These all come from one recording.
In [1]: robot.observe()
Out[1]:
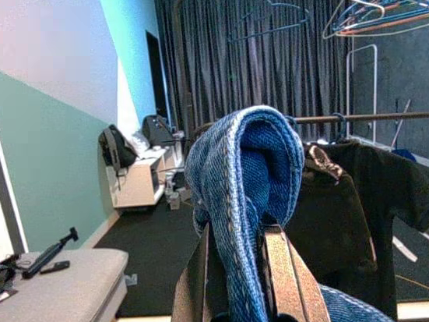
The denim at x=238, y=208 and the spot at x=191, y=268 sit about 21 millimetres from each other.
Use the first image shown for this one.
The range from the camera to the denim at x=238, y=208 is 73 millimetres.
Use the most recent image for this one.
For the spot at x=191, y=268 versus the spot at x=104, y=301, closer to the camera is the spot at x=191, y=268.
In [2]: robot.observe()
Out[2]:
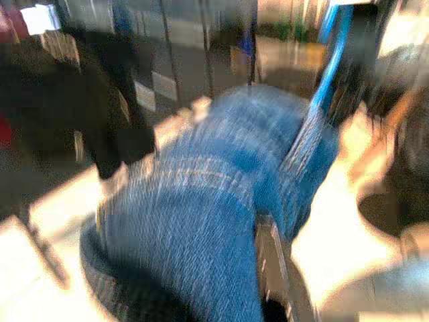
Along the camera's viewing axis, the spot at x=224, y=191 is 83 millimetres out.
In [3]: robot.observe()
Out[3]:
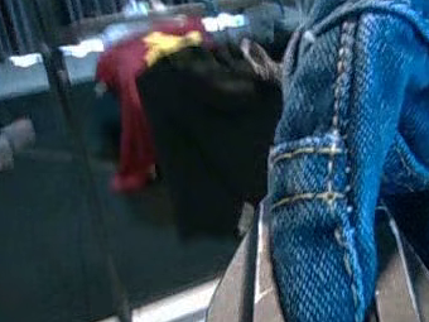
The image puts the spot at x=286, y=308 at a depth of 69 millimetres.
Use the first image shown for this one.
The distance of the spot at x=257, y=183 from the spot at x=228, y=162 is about 24 millimetres.
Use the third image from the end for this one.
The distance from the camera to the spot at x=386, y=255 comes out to 826 millimetres.
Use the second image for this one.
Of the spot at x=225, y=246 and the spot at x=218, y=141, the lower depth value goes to the spot at x=225, y=246.
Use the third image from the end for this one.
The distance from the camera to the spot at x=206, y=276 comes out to 72 millimetres.
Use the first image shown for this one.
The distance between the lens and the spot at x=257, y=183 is 97 millimetres.
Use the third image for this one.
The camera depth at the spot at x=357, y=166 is 72 millimetres.
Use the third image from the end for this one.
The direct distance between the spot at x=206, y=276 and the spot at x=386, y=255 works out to 912 millimetres.
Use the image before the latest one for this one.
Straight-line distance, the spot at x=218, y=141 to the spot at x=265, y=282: 62 millimetres.
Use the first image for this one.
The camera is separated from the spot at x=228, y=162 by 76 millimetres.
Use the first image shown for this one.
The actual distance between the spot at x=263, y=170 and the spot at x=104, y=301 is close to 1160 millimetres.
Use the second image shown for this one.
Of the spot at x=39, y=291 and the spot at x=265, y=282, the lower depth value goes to the spot at x=265, y=282.
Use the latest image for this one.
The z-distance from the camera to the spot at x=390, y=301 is 69 millimetres.
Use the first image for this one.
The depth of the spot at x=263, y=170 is 99 millimetres.
